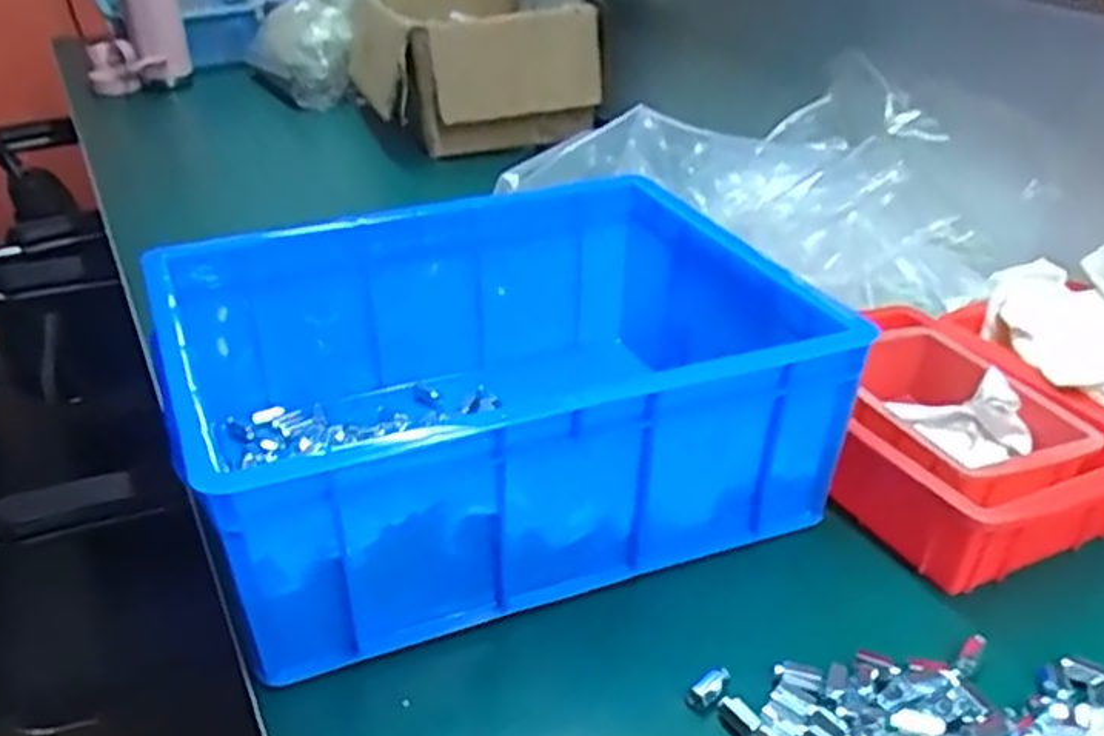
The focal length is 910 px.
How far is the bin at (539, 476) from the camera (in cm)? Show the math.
Edges: (205, 523), (868, 321)
Real span ≈ 41.8 cm
Span in the image = √((868 − 205)² + (523 − 321)²) = 693 px
Distance = focal length × real span ÷ span in the image = 910 × 41.8 ÷ 693 = 54.9 cm
